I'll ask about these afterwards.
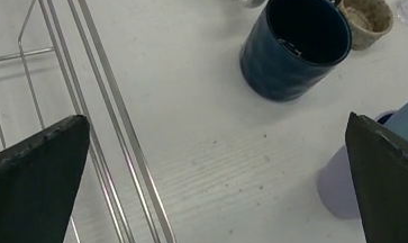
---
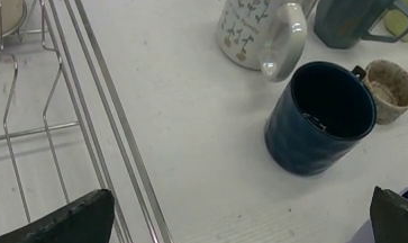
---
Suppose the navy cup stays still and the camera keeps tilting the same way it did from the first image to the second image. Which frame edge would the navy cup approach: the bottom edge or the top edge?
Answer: the bottom edge
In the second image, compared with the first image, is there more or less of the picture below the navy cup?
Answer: less
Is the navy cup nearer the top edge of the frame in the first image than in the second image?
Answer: yes
